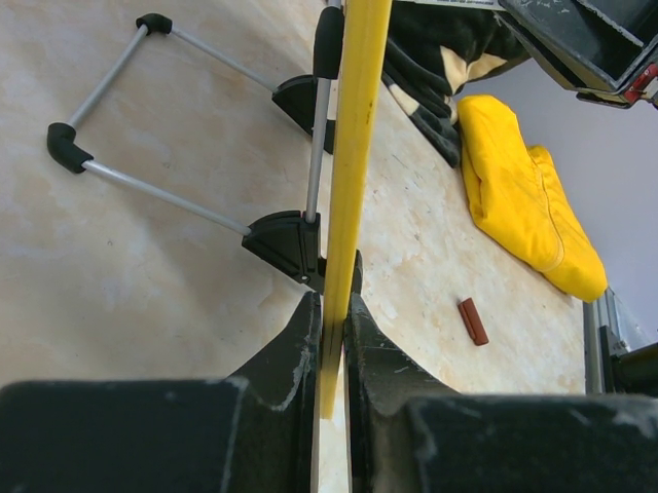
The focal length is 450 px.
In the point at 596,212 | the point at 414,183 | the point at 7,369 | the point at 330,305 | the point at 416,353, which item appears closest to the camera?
the point at 330,305

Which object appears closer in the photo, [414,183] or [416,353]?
[416,353]

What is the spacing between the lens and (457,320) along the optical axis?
374mm

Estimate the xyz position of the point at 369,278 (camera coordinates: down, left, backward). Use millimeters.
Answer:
(23, -29, -318)

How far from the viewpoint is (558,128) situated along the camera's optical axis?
30.43 inches

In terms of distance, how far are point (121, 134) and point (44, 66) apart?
0.048 metres

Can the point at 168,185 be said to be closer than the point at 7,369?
No

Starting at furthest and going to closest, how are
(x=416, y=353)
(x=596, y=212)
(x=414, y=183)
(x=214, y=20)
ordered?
(x=596, y=212), (x=414, y=183), (x=214, y=20), (x=416, y=353)

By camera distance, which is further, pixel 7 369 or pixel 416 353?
pixel 416 353

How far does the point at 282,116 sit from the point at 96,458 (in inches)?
13.35

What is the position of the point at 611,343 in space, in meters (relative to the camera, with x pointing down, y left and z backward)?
(0.141, -0.410, -0.636)

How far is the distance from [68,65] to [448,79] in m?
0.476

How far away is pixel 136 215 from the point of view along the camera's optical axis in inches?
8.40

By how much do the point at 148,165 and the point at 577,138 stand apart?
766mm

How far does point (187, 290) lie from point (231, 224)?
2.07 inches

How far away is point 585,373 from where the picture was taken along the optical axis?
0.527 meters

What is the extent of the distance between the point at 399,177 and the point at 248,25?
19.8 cm

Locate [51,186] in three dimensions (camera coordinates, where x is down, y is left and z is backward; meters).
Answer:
(-0.026, 0.120, -0.192)

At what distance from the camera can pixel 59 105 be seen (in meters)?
0.215

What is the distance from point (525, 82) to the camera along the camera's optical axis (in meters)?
0.767

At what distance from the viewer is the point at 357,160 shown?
0.274 feet

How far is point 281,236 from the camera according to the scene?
0.231 metres

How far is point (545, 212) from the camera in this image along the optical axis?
0.603 m
